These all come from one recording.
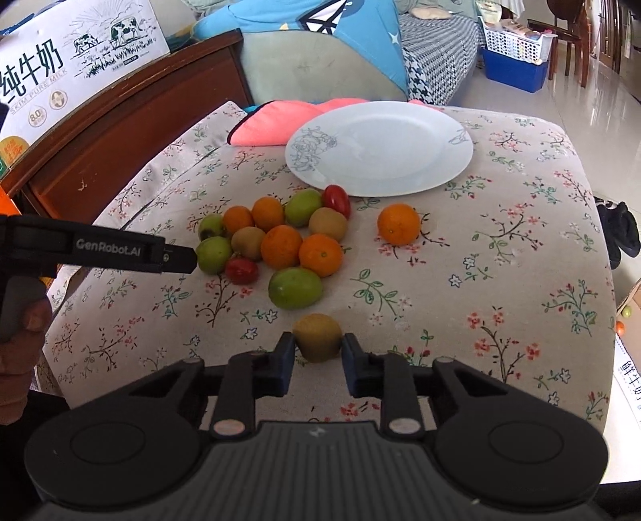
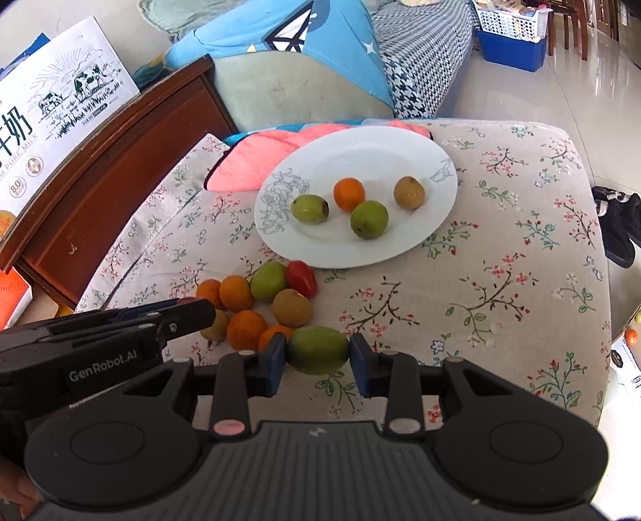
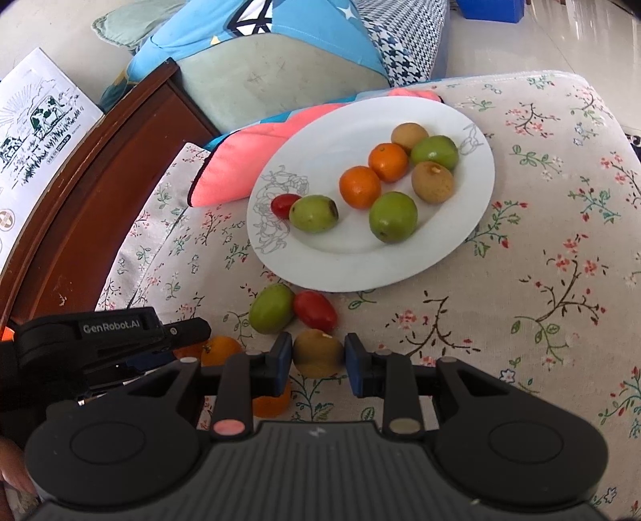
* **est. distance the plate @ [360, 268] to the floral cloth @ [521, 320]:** 0.101 m
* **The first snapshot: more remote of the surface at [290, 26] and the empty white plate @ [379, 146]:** the surface at [290, 26]
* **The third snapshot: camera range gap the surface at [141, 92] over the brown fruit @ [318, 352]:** 0.206 m
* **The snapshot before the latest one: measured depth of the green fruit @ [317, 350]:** 0.129 m
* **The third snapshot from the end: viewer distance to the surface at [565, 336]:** 0.142 m
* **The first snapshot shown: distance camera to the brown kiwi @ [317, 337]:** 0.138 m
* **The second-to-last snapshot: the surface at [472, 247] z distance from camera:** 0.215 m
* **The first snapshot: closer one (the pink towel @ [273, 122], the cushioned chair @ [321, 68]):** the pink towel
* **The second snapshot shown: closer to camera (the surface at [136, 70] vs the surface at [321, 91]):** the surface at [321, 91]
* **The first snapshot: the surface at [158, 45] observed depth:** 0.359 m
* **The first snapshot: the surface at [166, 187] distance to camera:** 0.386 m
